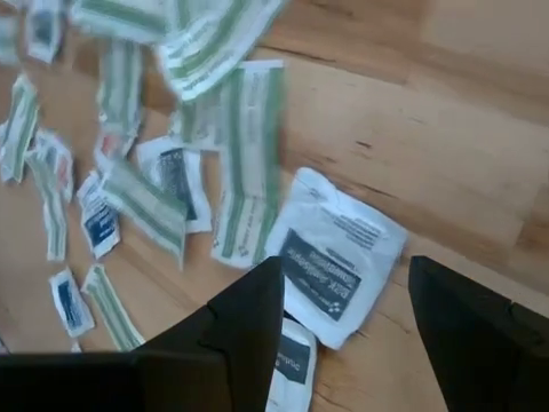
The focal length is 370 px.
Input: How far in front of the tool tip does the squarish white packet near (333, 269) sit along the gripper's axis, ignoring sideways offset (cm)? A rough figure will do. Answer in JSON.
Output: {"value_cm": 3}
